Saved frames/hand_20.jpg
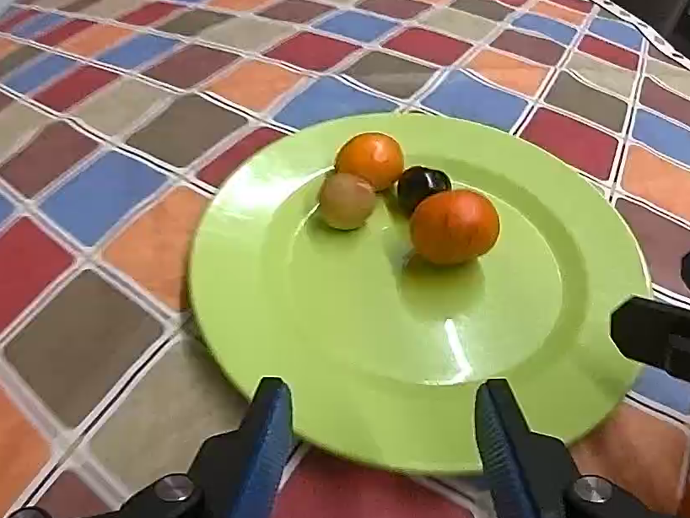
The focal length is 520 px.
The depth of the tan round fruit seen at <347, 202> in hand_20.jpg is 9.7in.
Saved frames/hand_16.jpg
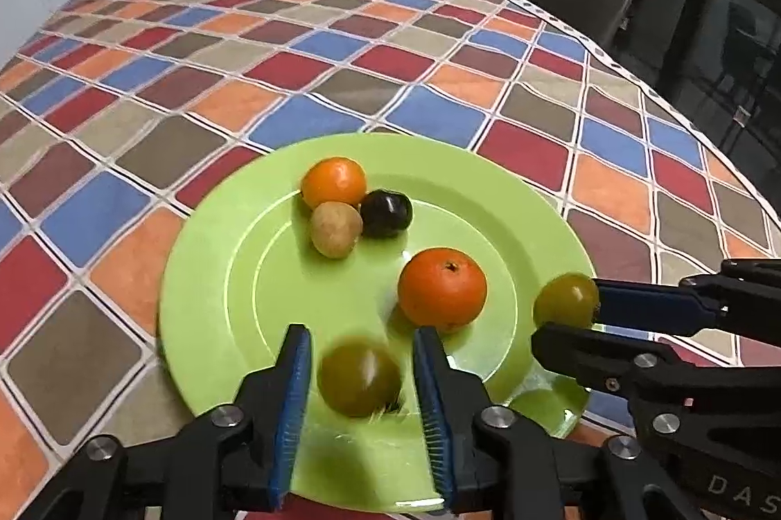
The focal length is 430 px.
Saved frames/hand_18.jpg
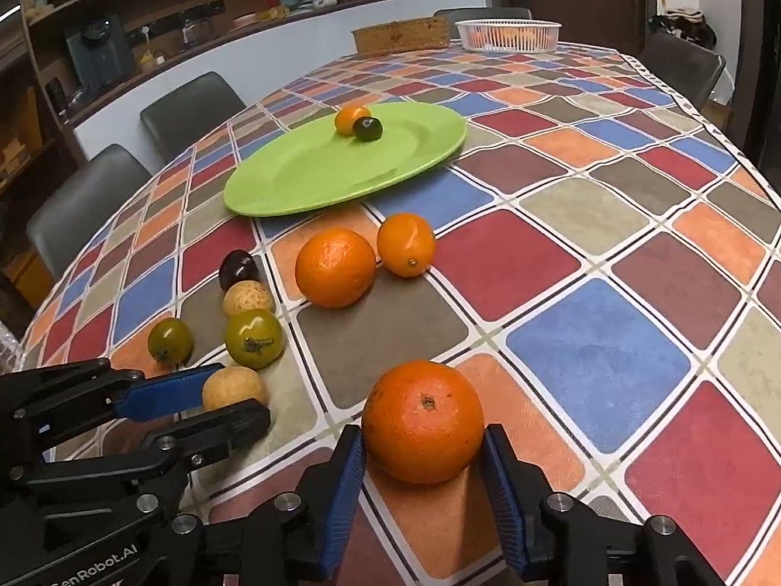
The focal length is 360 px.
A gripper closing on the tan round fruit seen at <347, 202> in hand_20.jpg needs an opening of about 1.1in.
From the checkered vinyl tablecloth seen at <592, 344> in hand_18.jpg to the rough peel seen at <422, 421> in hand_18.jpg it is 3.5in.
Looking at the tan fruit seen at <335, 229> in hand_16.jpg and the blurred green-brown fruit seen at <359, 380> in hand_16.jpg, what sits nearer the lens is the blurred green-brown fruit.
